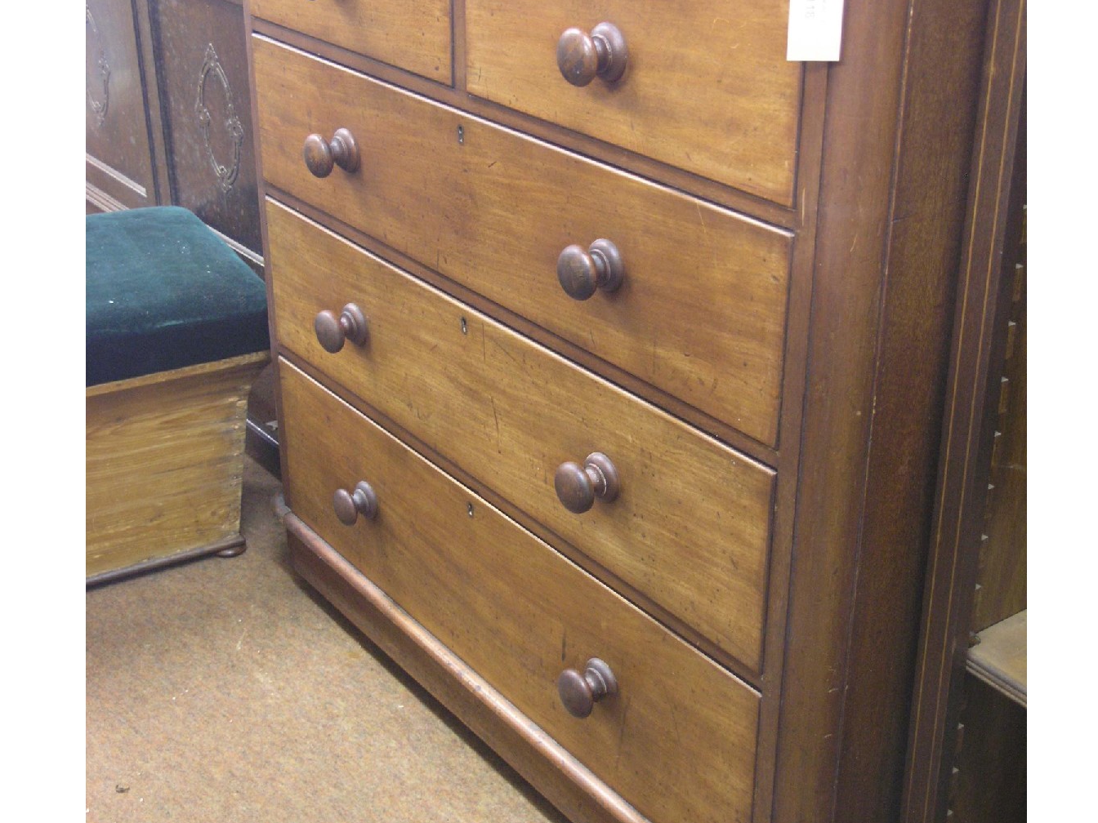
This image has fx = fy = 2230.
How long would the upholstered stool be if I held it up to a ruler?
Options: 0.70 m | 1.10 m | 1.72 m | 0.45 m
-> 0.45 m
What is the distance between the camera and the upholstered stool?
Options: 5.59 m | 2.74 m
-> 2.74 m
